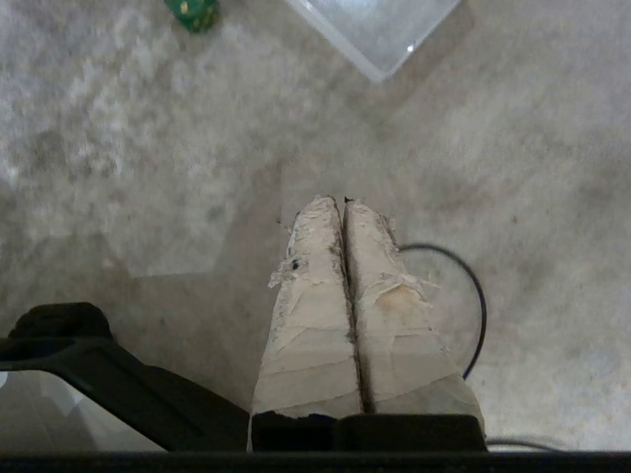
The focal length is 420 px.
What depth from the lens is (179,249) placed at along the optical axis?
0.56 metres

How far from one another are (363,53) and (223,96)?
0.606 ft

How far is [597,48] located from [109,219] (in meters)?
0.66

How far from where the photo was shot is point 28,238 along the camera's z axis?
56.0 centimetres

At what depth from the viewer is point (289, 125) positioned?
0.54 m

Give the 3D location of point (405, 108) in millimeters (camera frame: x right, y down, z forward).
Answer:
(112, -160, 535)

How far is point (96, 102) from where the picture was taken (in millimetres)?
542

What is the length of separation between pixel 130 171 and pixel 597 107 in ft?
1.97

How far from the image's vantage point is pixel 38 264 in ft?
1.85

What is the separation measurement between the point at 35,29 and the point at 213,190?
0.31 meters

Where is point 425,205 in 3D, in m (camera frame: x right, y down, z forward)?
(0.140, -0.040, 0.547)

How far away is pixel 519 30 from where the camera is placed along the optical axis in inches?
20.68

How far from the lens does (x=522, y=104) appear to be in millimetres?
533

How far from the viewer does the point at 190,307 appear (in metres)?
0.56

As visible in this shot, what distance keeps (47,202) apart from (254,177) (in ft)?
0.93

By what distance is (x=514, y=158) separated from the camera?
54.0 centimetres

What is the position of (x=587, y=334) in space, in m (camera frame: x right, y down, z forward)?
(0.358, 0.130, 0.562)

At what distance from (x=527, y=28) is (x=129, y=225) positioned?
563mm
